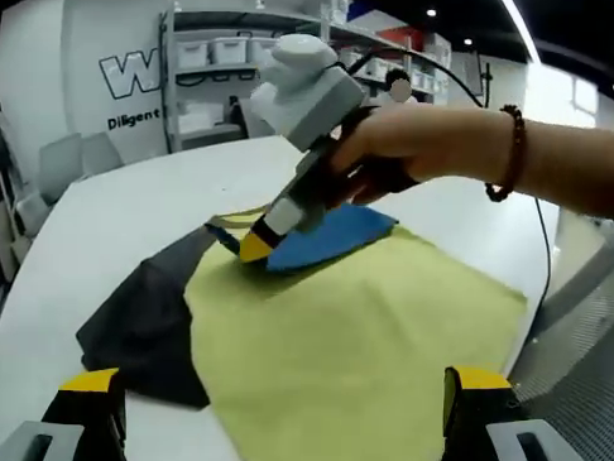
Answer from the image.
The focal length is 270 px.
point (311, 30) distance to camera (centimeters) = 245
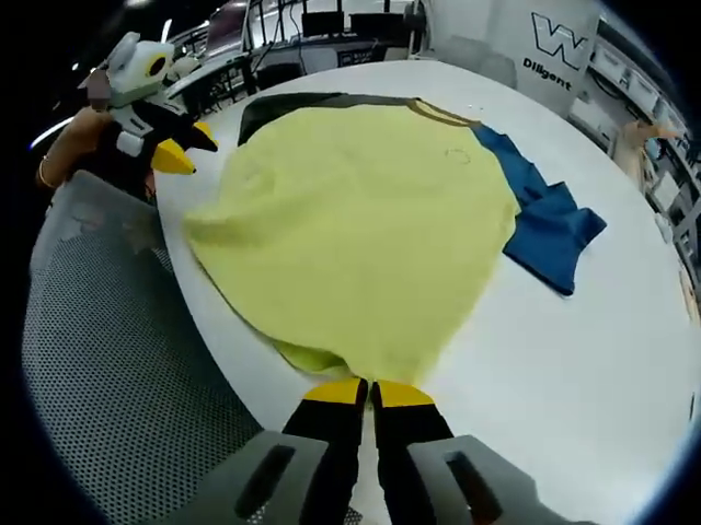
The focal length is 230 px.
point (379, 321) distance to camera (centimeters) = 15
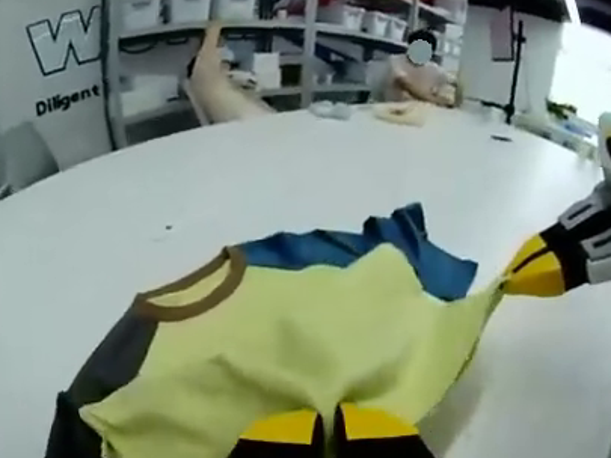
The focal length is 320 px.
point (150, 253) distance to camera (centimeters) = 39
